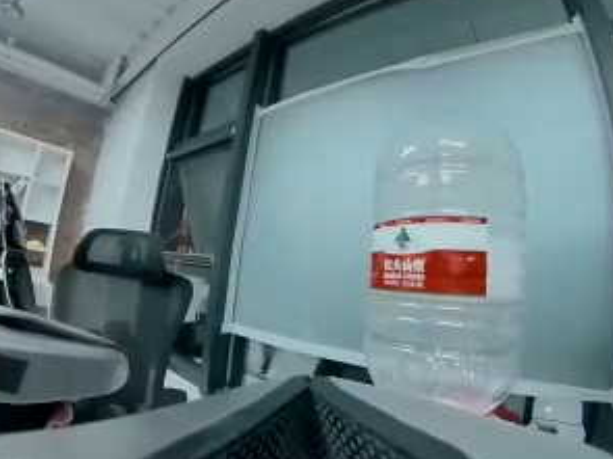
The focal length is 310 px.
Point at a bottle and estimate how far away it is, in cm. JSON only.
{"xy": [449, 187], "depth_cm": 37.7}
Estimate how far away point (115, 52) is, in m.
2.19
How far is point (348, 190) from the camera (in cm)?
122.2
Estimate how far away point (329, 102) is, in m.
1.36
